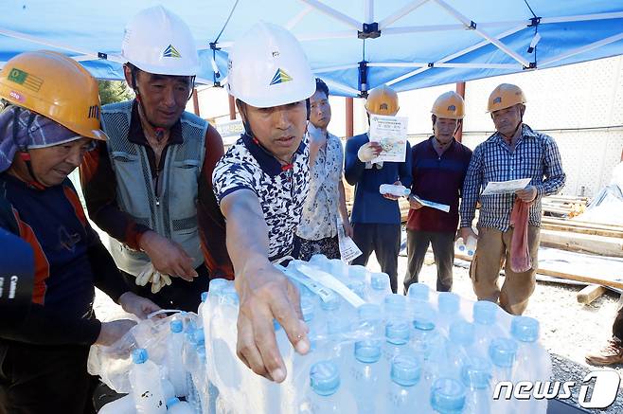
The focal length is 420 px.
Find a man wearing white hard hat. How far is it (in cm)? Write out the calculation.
Position in the image: (267, 188)
Edges: (264, 375), (270, 26)
Apparent span = sqrt((270 - 264)**2 + (375 - 26)**2) = 349 px
Physical span ~ 93.6 cm
Depth = focal length * physical span / apparent span = 420 * 93.6 / 349 = 112.6 cm
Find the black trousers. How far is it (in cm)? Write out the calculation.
Position in the image: (174, 291)
Edges: (131, 290), (206, 291)
Apparent span = sqrt((206 - 131)**2 + (291 - 290)**2) = 75 px
Physical span ~ 30.2 cm
Depth = focal length * physical span / apparent span = 420 * 30.2 / 75 = 169.1 cm
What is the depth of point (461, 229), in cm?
284.3
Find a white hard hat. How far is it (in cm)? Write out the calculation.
Position in the image: (269, 68)
Edges: (233, 45), (311, 95)
Apparent span = sqrt((311 - 233)**2 + (95 - 45)**2) = 93 px
Physical span ~ 24.7 cm
Depth = focal length * physical span / apparent span = 420 * 24.7 / 93 = 111.5 cm
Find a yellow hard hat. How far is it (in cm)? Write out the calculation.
Position in the image: (505, 97)
Edges: (487, 105), (523, 91)
Apparent span = sqrt((523 - 487)**2 + (105 - 91)**2) = 39 px
Physical span ~ 23.4 cm
Depth = focal length * physical span / apparent span = 420 * 23.4 / 39 = 252.0 cm
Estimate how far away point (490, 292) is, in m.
2.84
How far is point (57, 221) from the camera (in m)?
1.19
